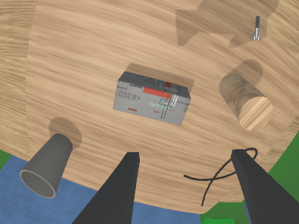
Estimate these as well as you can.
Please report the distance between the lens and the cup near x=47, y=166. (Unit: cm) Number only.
21.7
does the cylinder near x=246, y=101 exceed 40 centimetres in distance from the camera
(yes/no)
no
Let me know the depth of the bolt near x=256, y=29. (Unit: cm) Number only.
17.3
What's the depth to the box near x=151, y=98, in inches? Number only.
7.8
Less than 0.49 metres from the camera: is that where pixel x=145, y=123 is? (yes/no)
yes
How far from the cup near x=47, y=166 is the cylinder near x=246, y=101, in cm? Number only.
26.9
